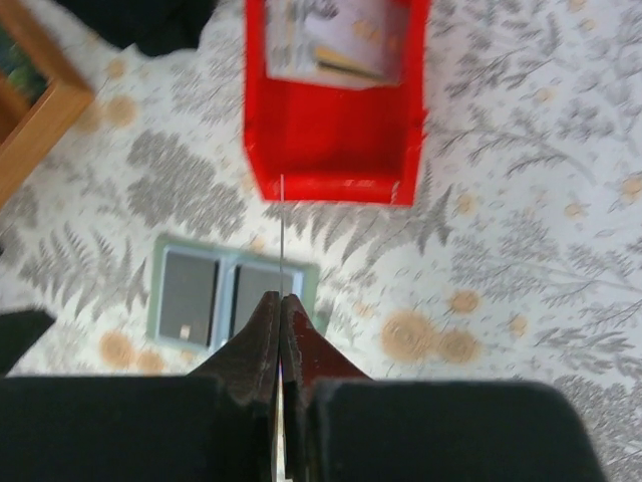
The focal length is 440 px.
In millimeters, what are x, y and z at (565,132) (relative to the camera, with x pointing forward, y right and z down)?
(340, 182, -82)

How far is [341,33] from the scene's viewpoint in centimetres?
29.2

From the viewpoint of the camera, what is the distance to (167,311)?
1.352 feet

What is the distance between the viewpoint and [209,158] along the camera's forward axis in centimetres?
38.6

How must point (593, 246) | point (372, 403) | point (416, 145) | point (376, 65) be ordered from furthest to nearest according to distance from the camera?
point (593, 246)
point (376, 65)
point (416, 145)
point (372, 403)

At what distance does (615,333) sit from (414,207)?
0.596 ft

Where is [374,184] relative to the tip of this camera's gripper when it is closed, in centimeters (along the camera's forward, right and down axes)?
(17.9, 5.3, -6.2)

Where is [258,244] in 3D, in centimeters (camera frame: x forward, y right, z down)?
(39.0, -5.7, 0.3)

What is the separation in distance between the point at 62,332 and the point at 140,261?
0.128 meters

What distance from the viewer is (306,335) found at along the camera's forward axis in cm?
10.1

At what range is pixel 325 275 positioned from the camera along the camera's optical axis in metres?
0.384

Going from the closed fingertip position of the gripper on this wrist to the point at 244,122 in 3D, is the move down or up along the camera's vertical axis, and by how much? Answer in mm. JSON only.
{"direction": "up", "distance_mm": 102}

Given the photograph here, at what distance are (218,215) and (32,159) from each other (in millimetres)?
198

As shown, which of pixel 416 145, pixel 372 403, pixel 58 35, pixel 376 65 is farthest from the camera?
pixel 58 35

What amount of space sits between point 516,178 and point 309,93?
0.581ft

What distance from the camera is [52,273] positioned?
429 mm

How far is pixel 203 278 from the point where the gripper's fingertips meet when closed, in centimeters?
27.2

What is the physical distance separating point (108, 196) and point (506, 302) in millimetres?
371

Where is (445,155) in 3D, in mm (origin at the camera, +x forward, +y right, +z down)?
(356, 98, -68)

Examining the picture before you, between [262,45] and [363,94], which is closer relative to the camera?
[262,45]

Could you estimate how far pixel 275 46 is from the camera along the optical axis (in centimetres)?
30.1

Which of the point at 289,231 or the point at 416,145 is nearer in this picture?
the point at 416,145

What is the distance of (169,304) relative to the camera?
411mm

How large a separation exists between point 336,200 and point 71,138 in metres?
0.273

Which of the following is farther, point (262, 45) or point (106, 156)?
point (106, 156)

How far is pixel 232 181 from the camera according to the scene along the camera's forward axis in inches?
15.19

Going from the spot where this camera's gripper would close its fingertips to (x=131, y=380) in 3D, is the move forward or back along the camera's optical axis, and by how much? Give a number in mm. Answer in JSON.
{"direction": "back", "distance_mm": 116}
